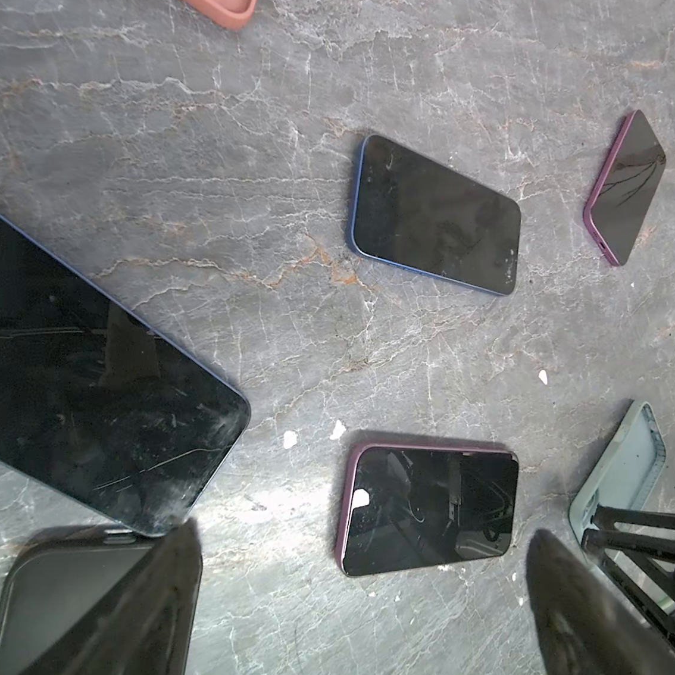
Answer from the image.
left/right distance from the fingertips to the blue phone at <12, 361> Looks like 5.4 in to the left.
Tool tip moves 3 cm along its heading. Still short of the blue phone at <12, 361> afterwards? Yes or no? Yes
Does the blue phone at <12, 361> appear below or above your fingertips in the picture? The blue phone at <12, 361> appears above the fingertips in the picture.
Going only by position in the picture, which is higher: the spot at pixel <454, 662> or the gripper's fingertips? In the picture, the gripper's fingertips appear higher than the spot at pixel <454, 662>.
